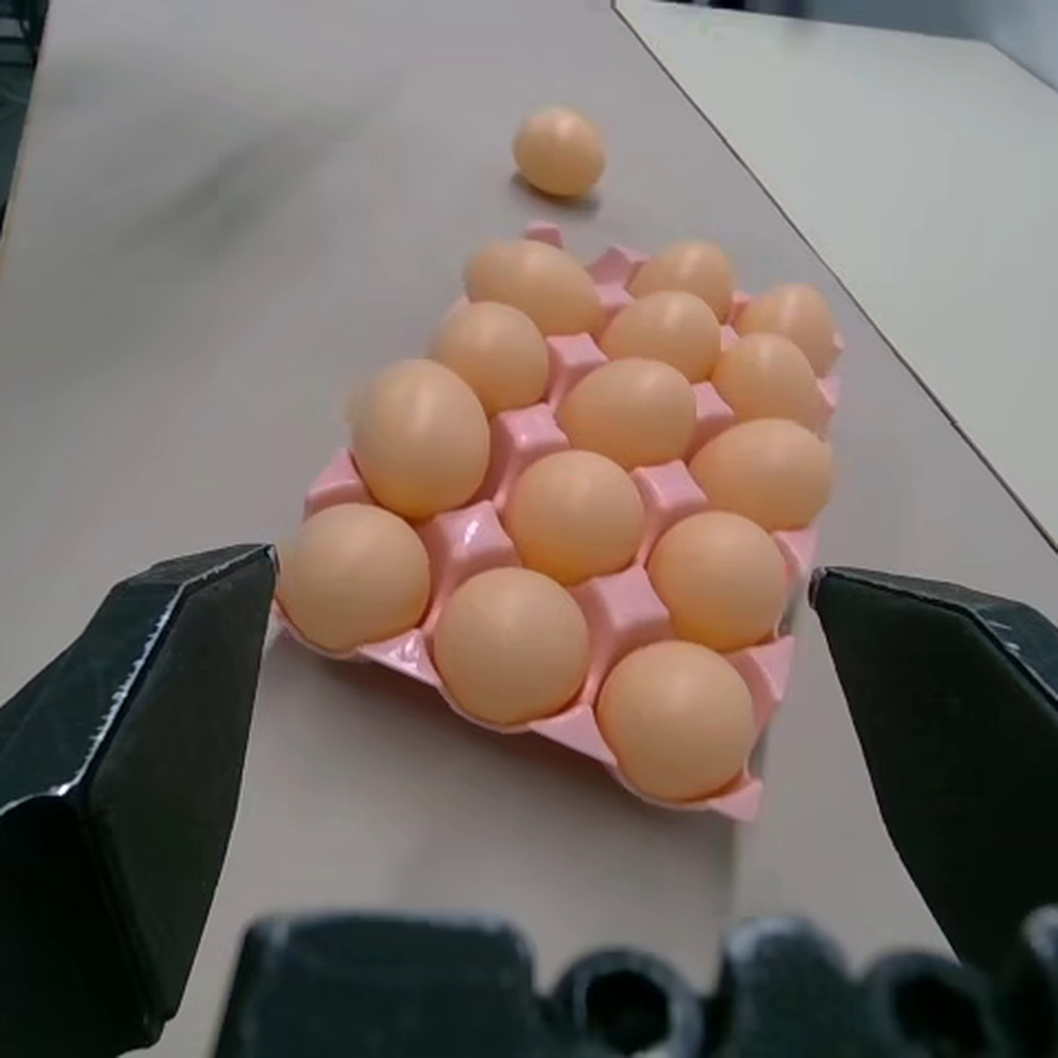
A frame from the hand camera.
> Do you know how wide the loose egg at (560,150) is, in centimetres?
4.8
